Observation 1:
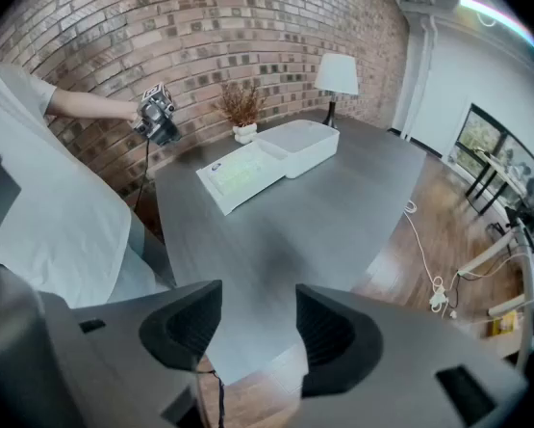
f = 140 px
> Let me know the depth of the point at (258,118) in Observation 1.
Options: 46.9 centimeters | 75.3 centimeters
75.3 centimeters
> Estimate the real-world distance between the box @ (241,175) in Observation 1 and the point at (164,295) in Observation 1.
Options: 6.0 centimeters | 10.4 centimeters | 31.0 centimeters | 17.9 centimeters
31.0 centimeters
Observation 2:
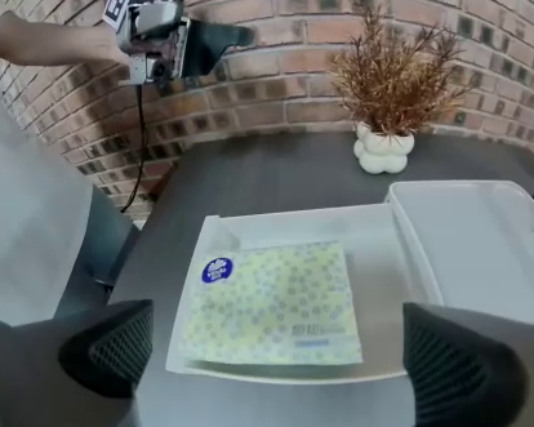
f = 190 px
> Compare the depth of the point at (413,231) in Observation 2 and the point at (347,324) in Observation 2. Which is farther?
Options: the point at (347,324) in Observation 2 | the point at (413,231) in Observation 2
the point at (413,231) in Observation 2
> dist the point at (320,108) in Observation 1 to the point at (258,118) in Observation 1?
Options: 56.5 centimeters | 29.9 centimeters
56.5 centimeters
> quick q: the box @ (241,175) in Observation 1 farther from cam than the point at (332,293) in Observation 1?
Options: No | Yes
Yes
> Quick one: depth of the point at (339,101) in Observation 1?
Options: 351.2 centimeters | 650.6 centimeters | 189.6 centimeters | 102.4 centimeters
102.4 centimeters
